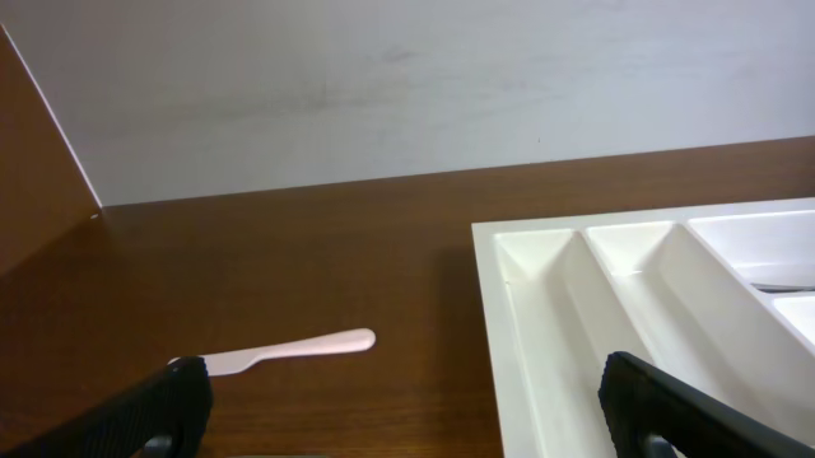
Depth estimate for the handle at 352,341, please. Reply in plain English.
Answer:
The z-distance from the camera to the handle at 352,341 is 33.1 cm.
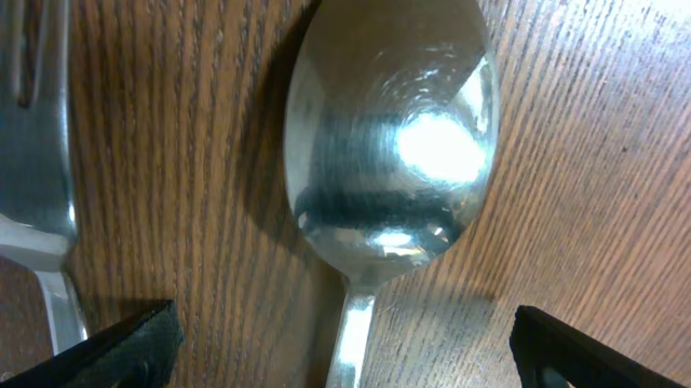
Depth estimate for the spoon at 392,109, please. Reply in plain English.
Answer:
The z-distance from the camera to the spoon at 392,109 is 6.7 cm.
